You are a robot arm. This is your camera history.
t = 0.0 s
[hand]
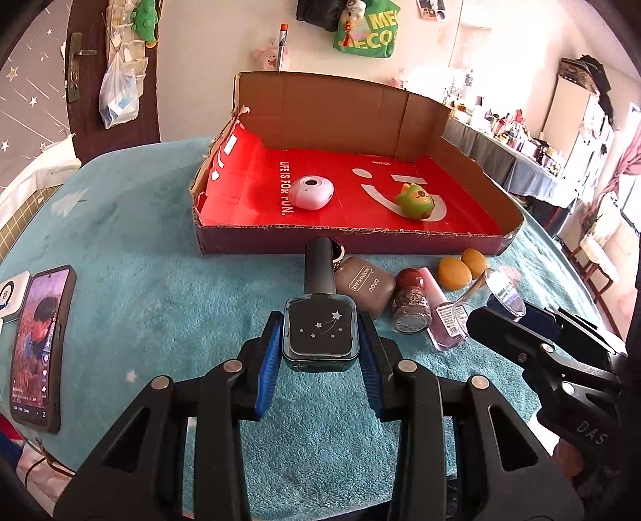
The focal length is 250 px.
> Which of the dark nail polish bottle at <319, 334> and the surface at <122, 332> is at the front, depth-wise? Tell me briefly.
The dark nail polish bottle at <319, 334> is nearer.
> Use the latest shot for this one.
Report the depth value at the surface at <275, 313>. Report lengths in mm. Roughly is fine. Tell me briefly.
116mm, roughly.
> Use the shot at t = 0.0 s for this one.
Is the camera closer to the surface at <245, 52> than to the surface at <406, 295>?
Nope
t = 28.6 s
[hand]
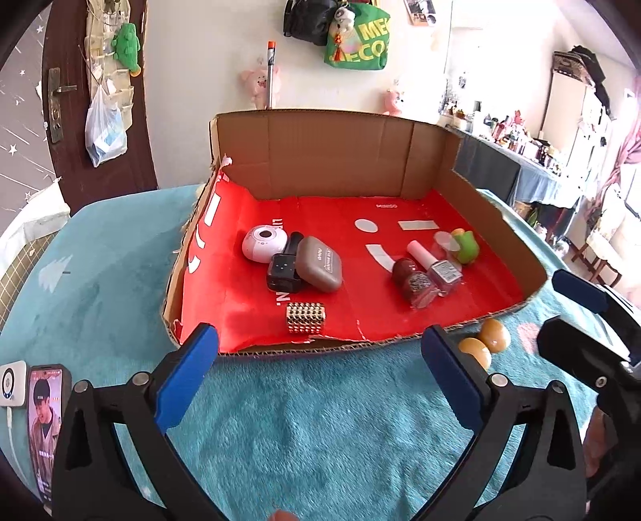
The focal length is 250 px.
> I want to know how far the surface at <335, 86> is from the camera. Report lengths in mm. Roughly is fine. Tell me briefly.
Its depth is about 1116mm.
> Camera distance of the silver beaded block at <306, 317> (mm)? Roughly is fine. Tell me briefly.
Depth: 191mm.
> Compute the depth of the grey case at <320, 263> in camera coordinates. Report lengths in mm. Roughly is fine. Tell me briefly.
It's about 226mm away.
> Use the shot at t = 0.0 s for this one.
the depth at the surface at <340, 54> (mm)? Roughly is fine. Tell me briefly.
It's 1034mm away.
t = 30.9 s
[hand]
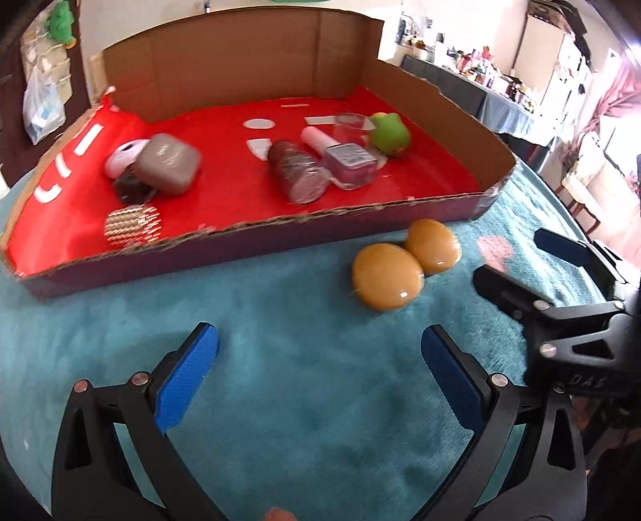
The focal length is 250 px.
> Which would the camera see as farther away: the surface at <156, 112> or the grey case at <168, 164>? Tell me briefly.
Probably the surface at <156, 112>.
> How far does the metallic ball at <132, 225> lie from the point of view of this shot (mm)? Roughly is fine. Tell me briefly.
That's 115mm.
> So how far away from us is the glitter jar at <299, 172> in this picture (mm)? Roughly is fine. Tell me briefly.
Around 147mm.
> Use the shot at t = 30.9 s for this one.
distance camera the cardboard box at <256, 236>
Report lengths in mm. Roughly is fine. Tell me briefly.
110mm, roughly.
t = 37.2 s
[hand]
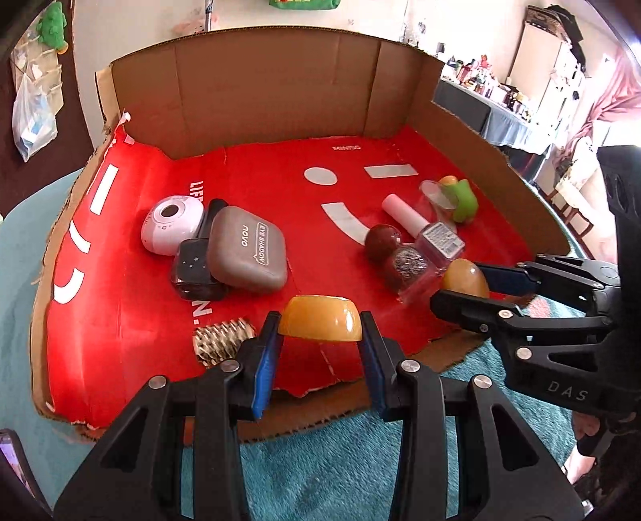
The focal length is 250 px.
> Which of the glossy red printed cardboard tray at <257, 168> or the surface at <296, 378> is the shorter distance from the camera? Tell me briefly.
Closer: the surface at <296, 378>
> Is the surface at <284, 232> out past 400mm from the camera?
Nope
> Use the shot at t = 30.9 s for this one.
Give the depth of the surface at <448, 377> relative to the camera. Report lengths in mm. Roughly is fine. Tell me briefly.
Around 78mm.
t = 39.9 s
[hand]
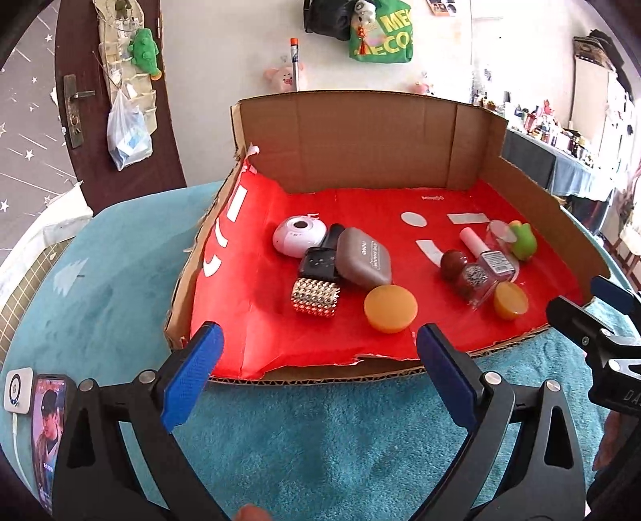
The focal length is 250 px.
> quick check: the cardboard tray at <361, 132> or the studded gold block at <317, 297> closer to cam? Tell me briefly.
Should be the studded gold block.
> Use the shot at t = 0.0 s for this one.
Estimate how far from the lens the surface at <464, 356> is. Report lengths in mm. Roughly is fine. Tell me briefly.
The camera is 168mm from the surface at <464, 356>.
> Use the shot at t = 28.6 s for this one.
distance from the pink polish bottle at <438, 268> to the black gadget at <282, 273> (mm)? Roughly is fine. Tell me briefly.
It comes to 167mm.
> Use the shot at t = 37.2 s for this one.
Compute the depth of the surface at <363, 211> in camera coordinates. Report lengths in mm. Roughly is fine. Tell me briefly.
The camera is 208mm from the surface at <363, 211>.
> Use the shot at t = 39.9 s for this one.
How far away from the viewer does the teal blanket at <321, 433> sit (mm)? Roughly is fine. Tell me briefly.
Close to 120mm.
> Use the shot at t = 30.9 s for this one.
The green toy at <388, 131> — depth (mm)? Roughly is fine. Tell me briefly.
It's 198mm away.
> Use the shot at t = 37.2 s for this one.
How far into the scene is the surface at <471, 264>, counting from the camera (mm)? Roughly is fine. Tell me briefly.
About 136mm.
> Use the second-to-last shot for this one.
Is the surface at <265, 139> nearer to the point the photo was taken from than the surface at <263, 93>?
Nope
